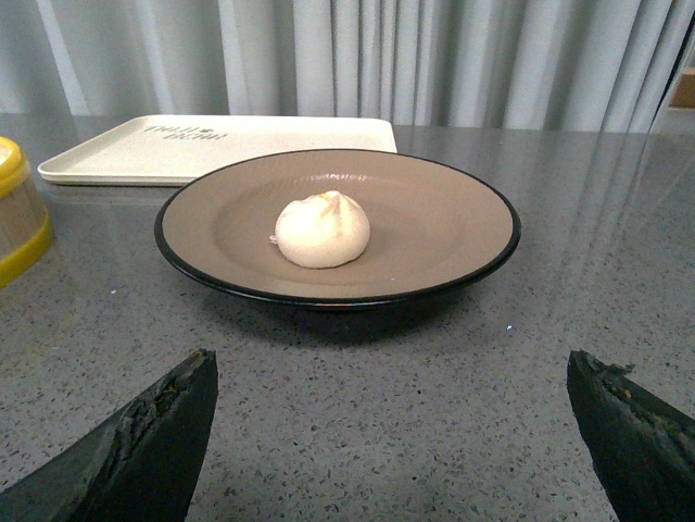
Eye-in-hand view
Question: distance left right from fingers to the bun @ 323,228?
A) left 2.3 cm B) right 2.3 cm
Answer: A)

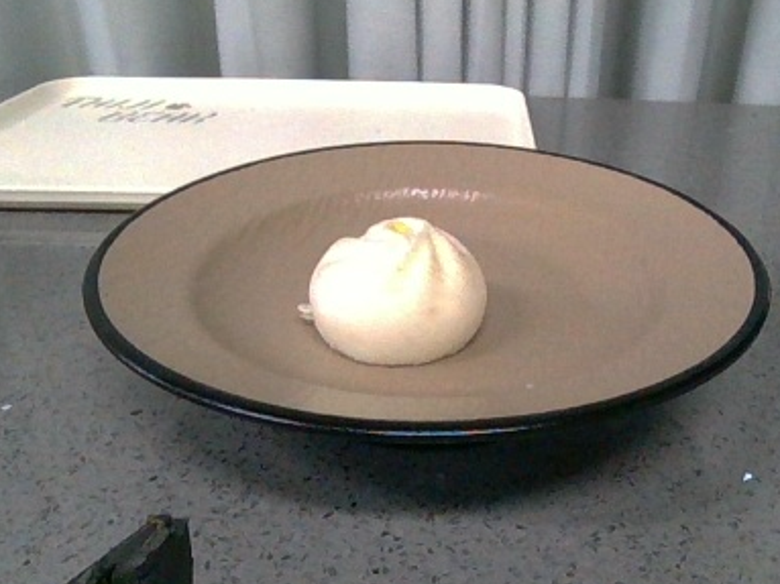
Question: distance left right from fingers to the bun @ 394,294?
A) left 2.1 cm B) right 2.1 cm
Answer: A)

